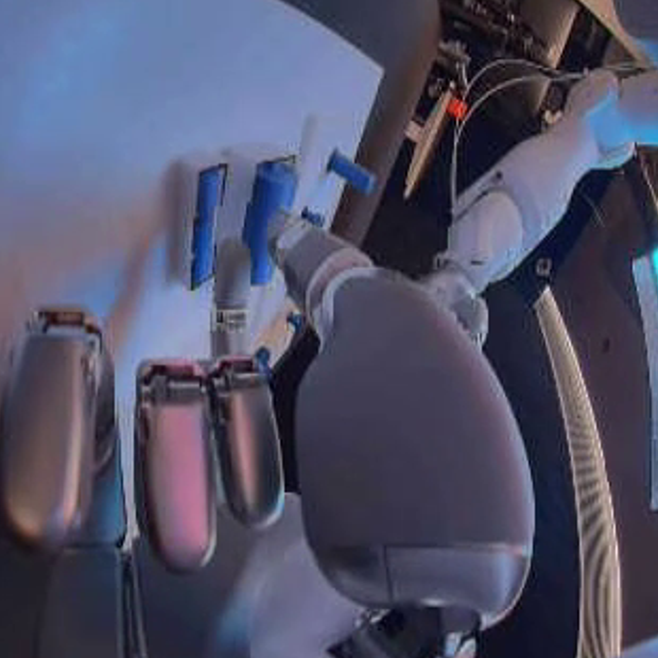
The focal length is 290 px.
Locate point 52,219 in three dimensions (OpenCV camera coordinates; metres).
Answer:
(-0.088, -0.029, 0.061)

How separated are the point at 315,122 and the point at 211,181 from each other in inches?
4.74

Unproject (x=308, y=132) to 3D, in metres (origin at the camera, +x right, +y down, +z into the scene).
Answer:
(-0.012, -0.119, 0.197)

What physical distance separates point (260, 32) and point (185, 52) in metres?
0.046

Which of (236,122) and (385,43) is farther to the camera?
(385,43)

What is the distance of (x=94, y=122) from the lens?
0.061 meters

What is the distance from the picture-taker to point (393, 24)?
249 mm

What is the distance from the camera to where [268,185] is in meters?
0.138

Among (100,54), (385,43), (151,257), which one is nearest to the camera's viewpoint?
(100,54)

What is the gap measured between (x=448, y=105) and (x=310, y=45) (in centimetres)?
161.0

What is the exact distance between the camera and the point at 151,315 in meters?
0.134

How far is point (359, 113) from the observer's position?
0.912ft

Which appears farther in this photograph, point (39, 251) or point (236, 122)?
point (236, 122)

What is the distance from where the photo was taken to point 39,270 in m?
0.062

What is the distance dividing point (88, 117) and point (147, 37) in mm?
30

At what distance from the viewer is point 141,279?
0.115m

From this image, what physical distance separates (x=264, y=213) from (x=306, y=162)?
0.292 ft

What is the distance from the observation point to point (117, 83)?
0.202 ft

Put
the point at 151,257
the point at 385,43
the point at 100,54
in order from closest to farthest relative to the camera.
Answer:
the point at 100,54
the point at 151,257
the point at 385,43

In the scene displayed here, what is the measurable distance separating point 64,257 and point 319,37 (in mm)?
177

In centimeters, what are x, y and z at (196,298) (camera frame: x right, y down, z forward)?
(-8.3, -1.6, 16.7)

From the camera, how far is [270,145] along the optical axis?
0.536 feet

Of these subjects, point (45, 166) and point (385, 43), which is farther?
point (385, 43)
